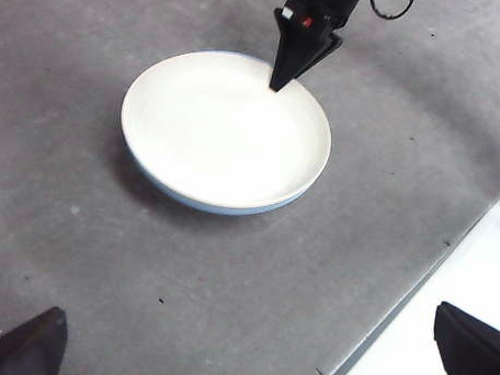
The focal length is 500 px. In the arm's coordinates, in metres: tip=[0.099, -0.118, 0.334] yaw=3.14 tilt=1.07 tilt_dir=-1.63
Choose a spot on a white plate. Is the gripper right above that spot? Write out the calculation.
White plate: pixel (234, 146)
Spot straight below the gripper: below the image
Offset right in the image ≈ 0.007 m
Offset up in the image ≈ 0.331 m
Image right, in the arm's axes = (cos(yaw), sin(yaw)) = (cos(3.14), sin(3.14)) = (-1.000, 0.002)
Image up, in the arm's axes = (-sin(yaw), cos(yaw)) = (-0.002, -1.000)
Move = offset right * image right + offset up * image up = 0.007 * (-1.000, 0.002) + 0.331 * (-0.002, -1.000) = (-0.008, -0.331) m
New position = tip + move = (0.099, -0.118) + (-0.008, -0.331) = (0.091, -0.449) m
Length of the move = sqrt((-0.008)^2 + (-0.331)^2) = 0.331 m
Lined up (within 0.02 m)? 0.331 >= 0.02, so no
